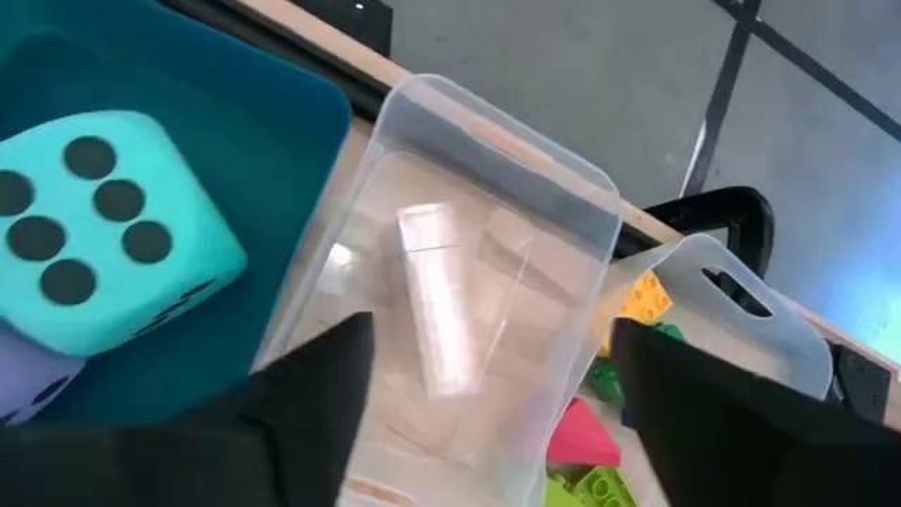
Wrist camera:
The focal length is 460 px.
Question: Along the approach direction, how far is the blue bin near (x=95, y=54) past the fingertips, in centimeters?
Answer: 16.5 cm

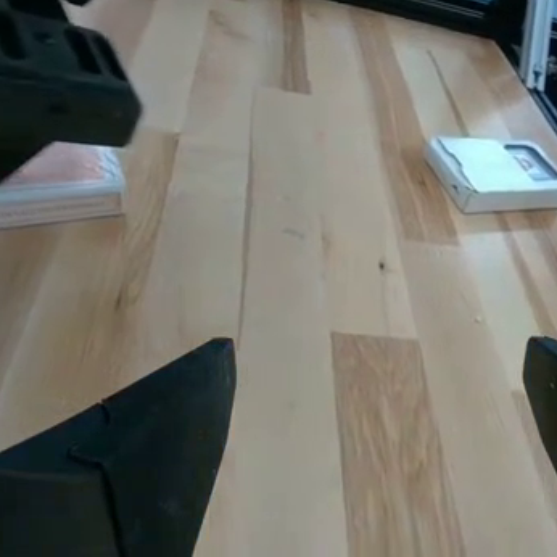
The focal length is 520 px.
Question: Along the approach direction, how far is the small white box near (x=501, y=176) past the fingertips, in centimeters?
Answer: 26.1 cm

